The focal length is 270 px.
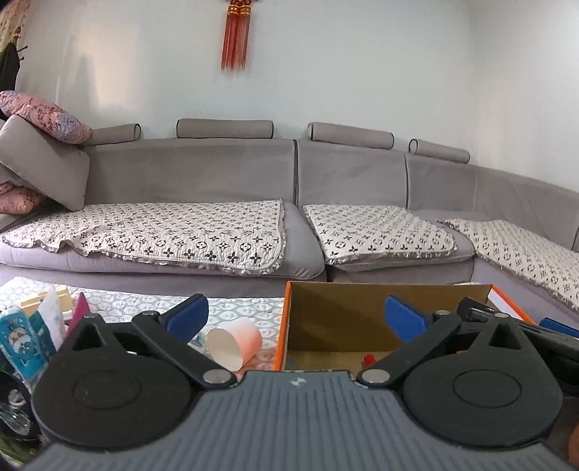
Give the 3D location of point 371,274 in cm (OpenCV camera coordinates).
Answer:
(20.1, 11.3, 73.2)

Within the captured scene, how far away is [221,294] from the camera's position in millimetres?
653

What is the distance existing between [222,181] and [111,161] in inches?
22.91

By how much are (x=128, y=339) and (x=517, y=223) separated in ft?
5.10

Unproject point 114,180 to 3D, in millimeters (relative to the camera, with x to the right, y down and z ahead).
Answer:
(-893, -256, 1052)

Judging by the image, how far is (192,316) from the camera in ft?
0.37

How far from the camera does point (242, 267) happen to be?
0.64 metres

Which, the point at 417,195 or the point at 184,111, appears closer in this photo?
the point at 184,111

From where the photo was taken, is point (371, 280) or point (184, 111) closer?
point (371, 280)

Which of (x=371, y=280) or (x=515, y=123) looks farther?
(x=515, y=123)

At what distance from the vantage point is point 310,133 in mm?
1200

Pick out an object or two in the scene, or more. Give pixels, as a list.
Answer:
- pink floral pillow (43,116)
- loose grey back cushion (39,163)

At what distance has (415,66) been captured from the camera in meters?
1.19

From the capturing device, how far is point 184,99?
108.1 cm

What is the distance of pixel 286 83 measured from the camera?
3.755ft

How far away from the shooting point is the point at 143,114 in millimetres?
1058

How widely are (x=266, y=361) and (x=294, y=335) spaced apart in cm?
4.1

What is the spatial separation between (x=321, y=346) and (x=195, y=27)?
142.9cm
